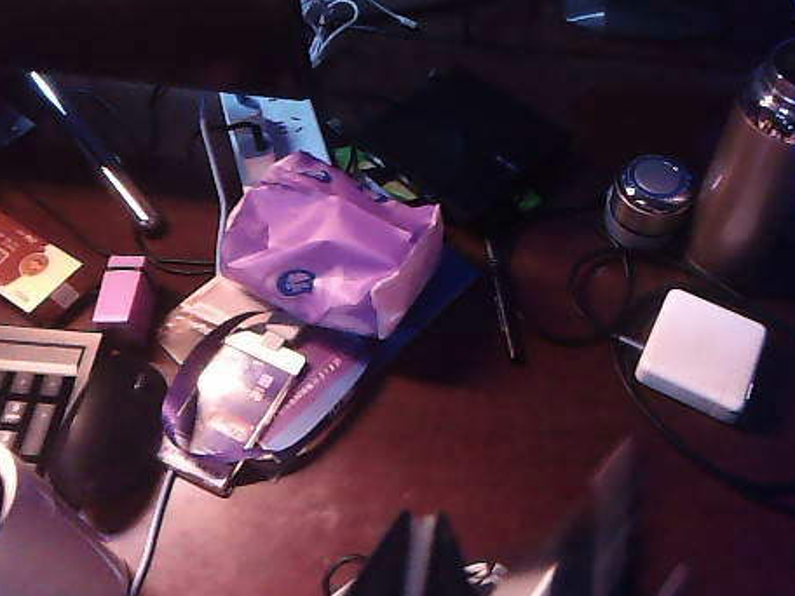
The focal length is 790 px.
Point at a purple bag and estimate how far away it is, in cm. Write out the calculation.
Location: (326, 250)
Endpoints: (233, 209), (422, 285)
Apparent span = √((422 − 233)² + (285 − 209)²) = 204 px
Real span ≈ 14.6 cm
Depth = focal length × real span / apparent span = 790 × 14.6 / 204 = 56.5 cm
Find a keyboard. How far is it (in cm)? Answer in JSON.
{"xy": [0, 380], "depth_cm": 53.3}
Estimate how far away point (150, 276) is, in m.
0.607
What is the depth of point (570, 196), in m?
0.710
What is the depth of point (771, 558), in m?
0.530
